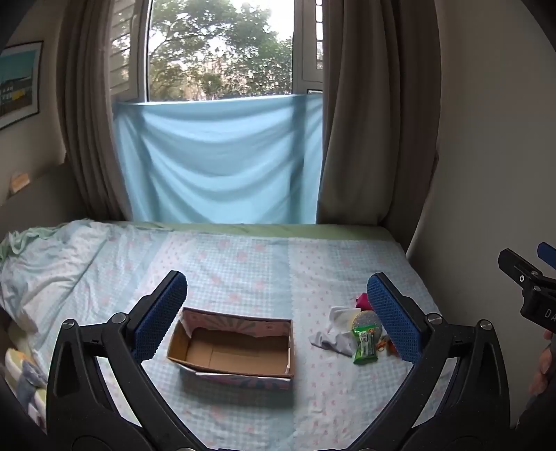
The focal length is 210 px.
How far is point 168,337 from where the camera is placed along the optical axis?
20.70 inches

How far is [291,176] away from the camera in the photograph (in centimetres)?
118.6

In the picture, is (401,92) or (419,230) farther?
(419,230)

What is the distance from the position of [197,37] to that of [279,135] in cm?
75.7

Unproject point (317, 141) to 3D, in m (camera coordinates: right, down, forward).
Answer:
(0.207, -0.374, 1.072)

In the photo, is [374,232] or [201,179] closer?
[374,232]

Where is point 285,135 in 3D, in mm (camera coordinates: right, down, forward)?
(39, -401, 1069)

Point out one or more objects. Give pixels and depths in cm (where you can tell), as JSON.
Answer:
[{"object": "bed", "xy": [243, 264], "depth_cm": 83.3}, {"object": "blue sheet", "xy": [222, 160], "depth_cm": 112.7}, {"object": "rumpled quilt", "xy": [42, 264]}]

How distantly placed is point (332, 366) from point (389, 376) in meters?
0.179

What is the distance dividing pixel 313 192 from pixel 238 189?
1.414 feet

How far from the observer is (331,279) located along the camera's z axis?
763mm

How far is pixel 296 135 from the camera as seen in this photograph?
1.070 meters

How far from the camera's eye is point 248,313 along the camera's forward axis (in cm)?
64.3

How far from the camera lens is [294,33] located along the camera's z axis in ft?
2.639

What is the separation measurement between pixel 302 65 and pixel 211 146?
25.77 inches

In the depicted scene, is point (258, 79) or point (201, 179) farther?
point (201, 179)

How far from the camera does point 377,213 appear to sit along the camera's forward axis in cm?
100.7

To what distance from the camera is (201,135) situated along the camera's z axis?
105.9cm
